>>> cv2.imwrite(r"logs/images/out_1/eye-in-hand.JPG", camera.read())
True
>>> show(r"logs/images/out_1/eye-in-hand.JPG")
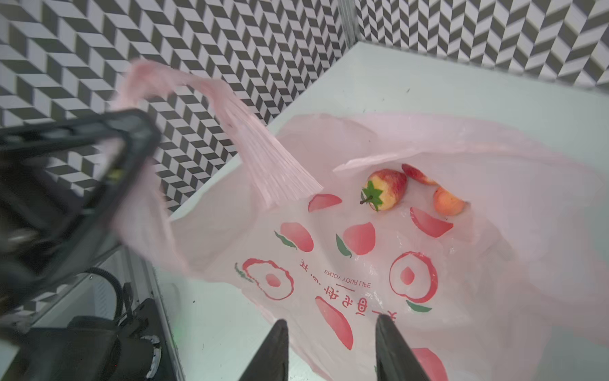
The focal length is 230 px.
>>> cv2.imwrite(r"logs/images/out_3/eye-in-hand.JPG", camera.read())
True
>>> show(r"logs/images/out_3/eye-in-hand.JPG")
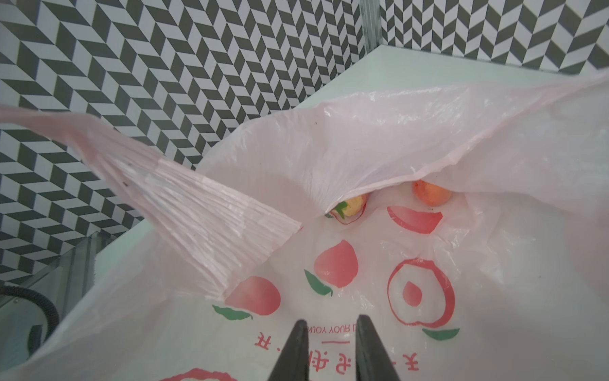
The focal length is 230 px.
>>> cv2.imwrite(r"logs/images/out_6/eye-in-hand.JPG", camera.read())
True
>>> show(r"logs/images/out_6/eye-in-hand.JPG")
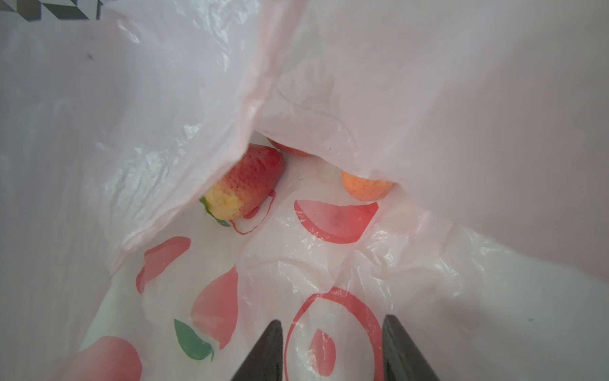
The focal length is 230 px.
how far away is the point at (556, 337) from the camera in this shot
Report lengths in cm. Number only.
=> 9.6
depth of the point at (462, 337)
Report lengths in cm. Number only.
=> 10.7
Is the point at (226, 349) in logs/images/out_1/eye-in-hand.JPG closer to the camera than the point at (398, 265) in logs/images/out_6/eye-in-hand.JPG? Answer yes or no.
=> no
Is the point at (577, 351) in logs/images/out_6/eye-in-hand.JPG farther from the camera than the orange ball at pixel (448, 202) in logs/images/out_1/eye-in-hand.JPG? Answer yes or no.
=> no
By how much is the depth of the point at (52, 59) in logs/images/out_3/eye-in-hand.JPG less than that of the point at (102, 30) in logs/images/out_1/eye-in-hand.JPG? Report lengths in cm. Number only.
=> 6.0
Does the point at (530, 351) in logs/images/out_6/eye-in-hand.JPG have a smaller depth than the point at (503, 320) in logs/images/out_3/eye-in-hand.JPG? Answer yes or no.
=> yes
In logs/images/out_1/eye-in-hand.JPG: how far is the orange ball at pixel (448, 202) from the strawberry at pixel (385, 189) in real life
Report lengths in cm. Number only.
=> 7.7
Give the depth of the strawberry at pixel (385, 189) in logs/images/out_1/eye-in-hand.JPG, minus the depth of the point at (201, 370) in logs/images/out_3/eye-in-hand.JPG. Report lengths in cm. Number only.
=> 8.0
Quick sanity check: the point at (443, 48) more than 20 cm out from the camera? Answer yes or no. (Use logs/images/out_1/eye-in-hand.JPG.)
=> yes
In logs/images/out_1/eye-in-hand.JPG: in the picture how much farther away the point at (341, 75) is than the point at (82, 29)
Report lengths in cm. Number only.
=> 19.0
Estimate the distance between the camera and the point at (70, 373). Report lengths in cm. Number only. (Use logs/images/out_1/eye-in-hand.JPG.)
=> 22.0
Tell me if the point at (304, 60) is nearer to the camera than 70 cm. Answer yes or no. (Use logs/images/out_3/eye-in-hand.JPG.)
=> yes
